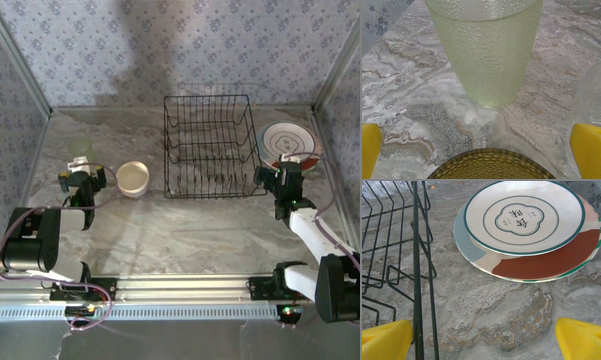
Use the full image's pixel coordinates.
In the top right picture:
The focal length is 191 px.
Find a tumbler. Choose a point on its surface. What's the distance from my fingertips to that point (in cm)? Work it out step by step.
Where the fingertips would meet: pixel (475, 134), depth ≈ 9.3 cm
Tumbler: pixel (486, 34), depth ≈ 10.7 cm
Forward = object depth − fingertip depth = 10.7 − 9.3 = 1.4 cm
Right of the fingertips ≈ 0.7 cm
Down from the fingertips ≈ -5.1 cm
Total distance = √(forward² + right² + down²) = √(1.4² + 0.7² + (-5.1)²) = 5.3 cm
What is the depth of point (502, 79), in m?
0.15
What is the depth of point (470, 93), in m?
0.19
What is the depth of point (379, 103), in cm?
21.5
